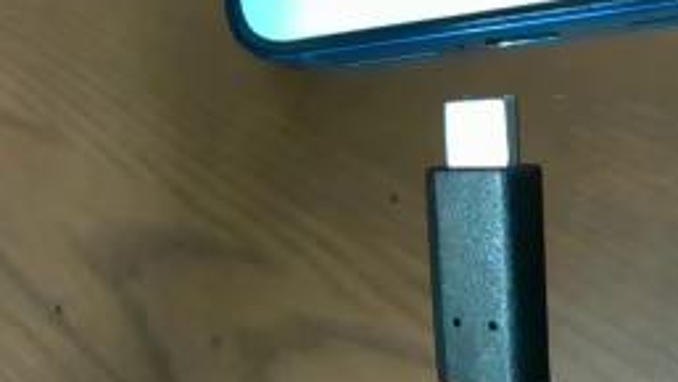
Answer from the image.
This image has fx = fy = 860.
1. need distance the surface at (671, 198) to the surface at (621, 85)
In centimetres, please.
4.3 centimetres
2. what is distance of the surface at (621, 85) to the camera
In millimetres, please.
276 millimetres
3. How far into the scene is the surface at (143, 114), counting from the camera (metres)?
0.405 metres
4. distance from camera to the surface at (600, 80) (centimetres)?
28.1 centimetres
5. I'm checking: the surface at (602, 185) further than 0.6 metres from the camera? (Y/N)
N
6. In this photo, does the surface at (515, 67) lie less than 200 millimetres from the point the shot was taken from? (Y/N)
N
